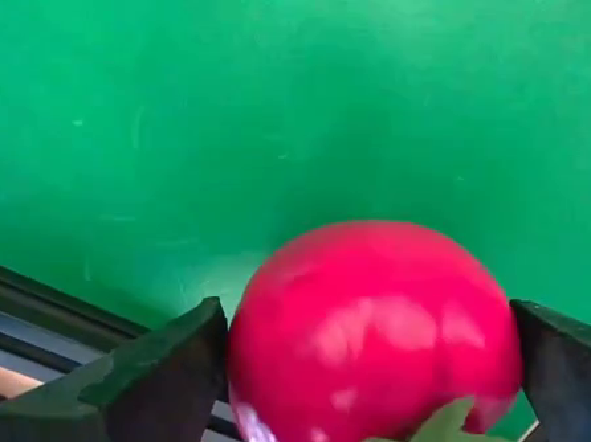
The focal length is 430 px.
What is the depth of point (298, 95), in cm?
12.1
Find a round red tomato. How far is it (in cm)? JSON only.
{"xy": [374, 331], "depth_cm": 8.1}
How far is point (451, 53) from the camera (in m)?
0.116
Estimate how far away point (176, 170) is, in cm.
13.0
